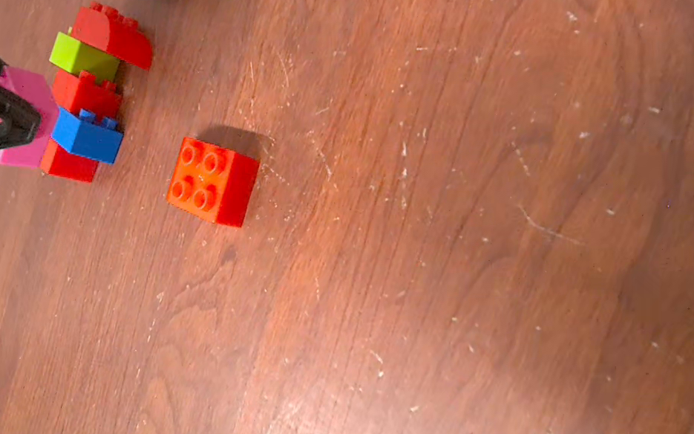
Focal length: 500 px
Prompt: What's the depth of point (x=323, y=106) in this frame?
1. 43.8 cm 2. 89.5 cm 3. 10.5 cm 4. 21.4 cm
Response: 4.

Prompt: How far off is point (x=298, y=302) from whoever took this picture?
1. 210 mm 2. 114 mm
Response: 1.

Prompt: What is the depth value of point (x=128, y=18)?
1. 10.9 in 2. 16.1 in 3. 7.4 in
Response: 1.

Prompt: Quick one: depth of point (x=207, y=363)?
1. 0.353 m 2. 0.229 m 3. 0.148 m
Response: 2.

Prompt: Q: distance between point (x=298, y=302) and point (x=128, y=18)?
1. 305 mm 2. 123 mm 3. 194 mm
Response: 3.

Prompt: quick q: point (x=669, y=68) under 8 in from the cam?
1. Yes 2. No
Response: 1.

